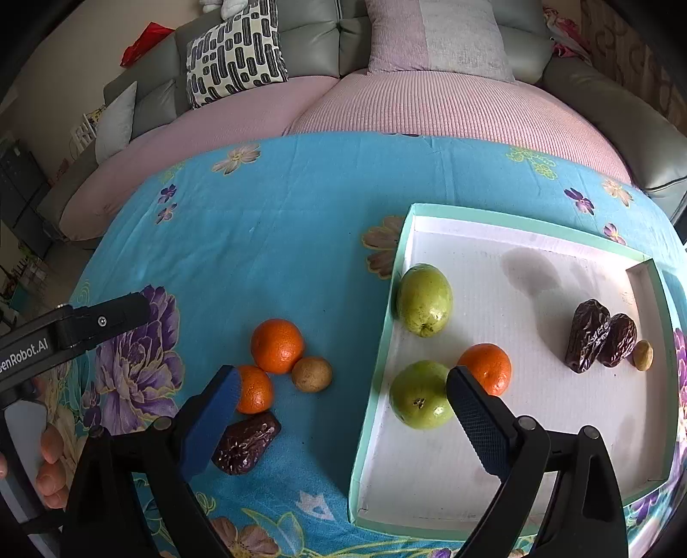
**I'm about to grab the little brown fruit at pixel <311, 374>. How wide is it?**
Probably around 2.7 cm.

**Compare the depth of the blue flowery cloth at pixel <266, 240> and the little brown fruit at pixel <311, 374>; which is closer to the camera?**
The little brown fruit, I think.

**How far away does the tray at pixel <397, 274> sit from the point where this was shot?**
The camera is 17.3 cm from the tray at pixel <397, 274>.

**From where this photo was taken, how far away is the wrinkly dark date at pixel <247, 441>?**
Estimated at 14.1 cm.

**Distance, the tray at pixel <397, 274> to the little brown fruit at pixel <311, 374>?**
Looks like 8.5 cm.

